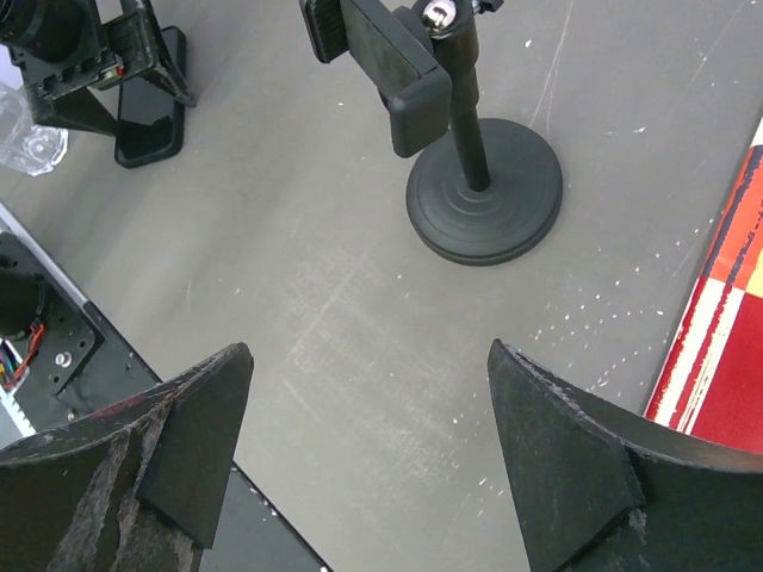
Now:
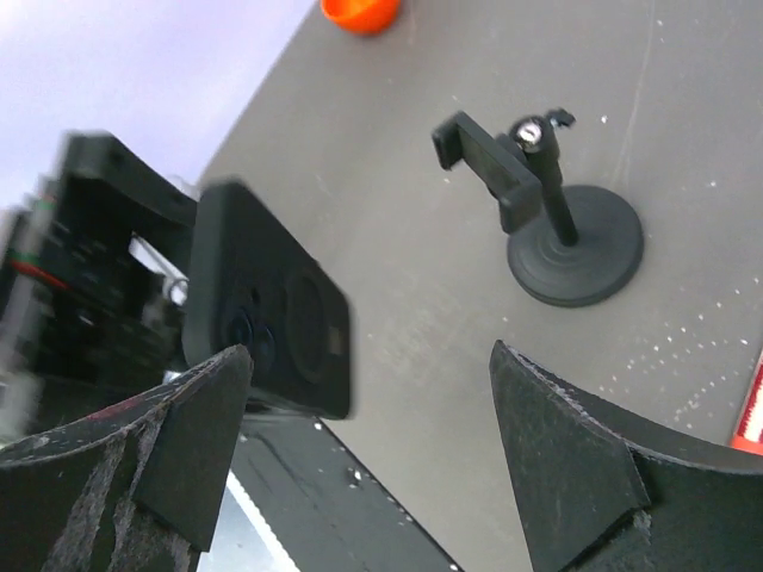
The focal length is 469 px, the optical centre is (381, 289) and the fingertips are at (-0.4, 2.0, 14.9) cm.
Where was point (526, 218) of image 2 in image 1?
[427, 135]
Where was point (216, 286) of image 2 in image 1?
out of view
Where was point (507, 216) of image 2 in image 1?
[400, 126]
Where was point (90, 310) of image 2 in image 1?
out of view
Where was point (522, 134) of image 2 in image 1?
[430, 13]
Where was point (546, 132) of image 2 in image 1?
[463, 14]
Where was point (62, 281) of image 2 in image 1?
out of view
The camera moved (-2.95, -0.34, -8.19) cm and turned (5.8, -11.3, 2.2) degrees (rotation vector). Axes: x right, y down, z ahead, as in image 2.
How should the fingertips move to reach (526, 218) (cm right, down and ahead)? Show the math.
In image 1: (427, 135)
Lens distortion: small
Corrected for the turn = (427, 135) rotated by (-5.8, 11.3, -2.2) degrees = (516, 178)
Shift in y = 178 - 218 = -40 px
Pixels from centre = 178 - 289 = -111 px
Depth = (focal length * move down - pixels from centre * move ahead) / shift = (469 * (-0.34) - (-111) * (-8.19)) / (-40) = (-159.46 - 909.09) / (-40) = -1068.55 / (-40) = 26.7 cm
Right of the camera = (x - centre x) * depth / focal length = (526 - 381) * 26.7 / 469 = 8.3 cm
Down from the camera = (y - centre y) * depth / focal length = (218 - 289) * 26.7 / 469 = -4.0 cm
Offset = (right, down, depth) - fingertips = (8.3, -4.0, 26.7) - (-0.4, 2.0, 14.9) = (8.7, -6.0, 11.8) cm
If I closed now, would that point be between the fingertips? no
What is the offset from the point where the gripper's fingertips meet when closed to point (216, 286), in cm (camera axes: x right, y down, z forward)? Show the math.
In image 1: out of view, so can't triangulate
Depth ~ 14.3 cm
Right of the camera = (x - centre x) * depth / focal length = (216 - 381) * 14.3 / 469 = -5.0 cm
Down from the camera = (y - centre y) * depth / focal length = (286 - 289) * 14.3 / 469 = -0.1 cm
Offset = (right, down, depth) - fingertips = (-5.0, -0.1, 14.3) - (-0.4, 2.0, 14.9) = (-4.6, -2.1, -0.6) cm
If I closed now, would that point be between the fingertips? maybe
